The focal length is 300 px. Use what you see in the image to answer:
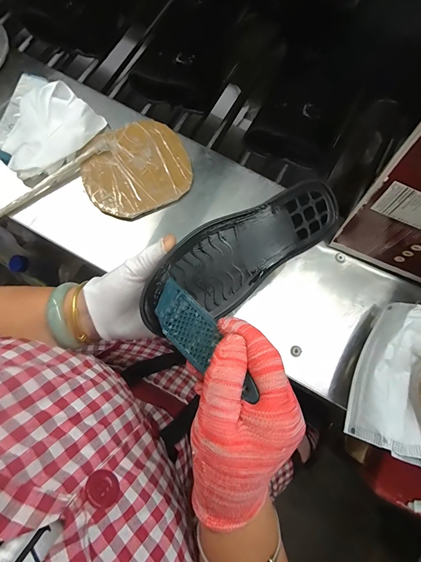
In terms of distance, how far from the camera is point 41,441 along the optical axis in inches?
7.86

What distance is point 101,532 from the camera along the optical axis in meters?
0.20

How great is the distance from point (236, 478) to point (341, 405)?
0.829 ft

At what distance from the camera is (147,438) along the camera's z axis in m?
0.26

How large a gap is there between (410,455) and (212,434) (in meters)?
0.27

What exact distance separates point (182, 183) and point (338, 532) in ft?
4.48

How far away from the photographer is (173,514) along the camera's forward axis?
0.758 feet

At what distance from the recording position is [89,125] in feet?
1.42

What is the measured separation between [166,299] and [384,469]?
0.61 m

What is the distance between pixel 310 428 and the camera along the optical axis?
513mm

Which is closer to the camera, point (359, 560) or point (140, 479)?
point (140, 479)

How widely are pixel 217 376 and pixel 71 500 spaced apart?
4.87 inches

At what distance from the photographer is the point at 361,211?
0.34 m

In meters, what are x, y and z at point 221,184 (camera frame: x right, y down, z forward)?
(0.016, -0.145, 0.446)

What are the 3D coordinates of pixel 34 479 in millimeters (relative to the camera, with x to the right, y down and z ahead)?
(-112, 126, 188)

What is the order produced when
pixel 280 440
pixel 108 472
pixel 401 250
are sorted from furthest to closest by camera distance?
pixel 401 250, pixel 108 472, pixel 280 440

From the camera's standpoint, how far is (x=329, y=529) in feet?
3.74

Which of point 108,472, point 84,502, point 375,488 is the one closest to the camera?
point 84,502

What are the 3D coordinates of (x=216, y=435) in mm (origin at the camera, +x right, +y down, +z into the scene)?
(3, 90, 173)

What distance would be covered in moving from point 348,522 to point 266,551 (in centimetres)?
121.8

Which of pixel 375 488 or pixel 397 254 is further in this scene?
pixel 375 488

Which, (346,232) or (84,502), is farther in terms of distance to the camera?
(346,232)

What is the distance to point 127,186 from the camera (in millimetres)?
427
